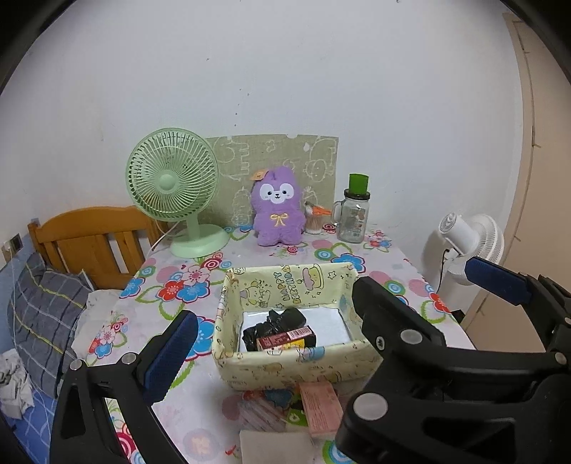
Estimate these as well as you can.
Q1. If this photo were mirrored horizontally, would the purple plush toy appear to the left or right of the green fan?
A1. left

Q2. From the viewpoint of someone standing in front of the camera but facing toward the lens, on which side, left or right, does the purple plush toy sit relative to the green fan?
A2. left

Q3. Were the two exactly the same model, which would appear bigger in this gripper's view, the green fan or the purple plush toy?
A3. the green fan

